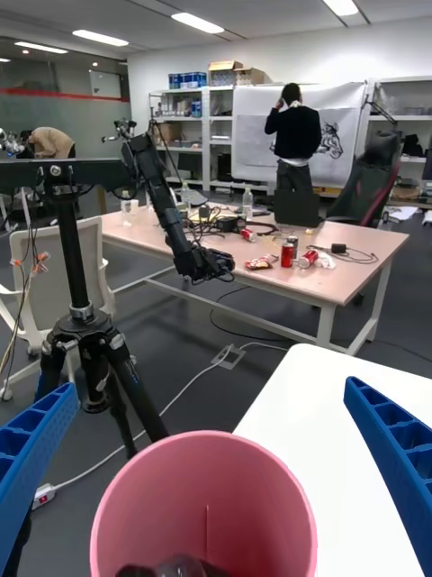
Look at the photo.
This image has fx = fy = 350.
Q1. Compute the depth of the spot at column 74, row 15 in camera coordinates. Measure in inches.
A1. 204.6in.

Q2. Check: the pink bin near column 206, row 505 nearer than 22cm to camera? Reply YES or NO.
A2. NO.

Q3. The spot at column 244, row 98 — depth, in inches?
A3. 227.7in.

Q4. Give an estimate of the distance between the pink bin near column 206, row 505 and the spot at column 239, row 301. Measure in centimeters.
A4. 258.6cm.

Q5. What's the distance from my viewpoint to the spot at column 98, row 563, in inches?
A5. 9.4in.

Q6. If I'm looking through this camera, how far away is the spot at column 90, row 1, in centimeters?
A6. 472.8cm.

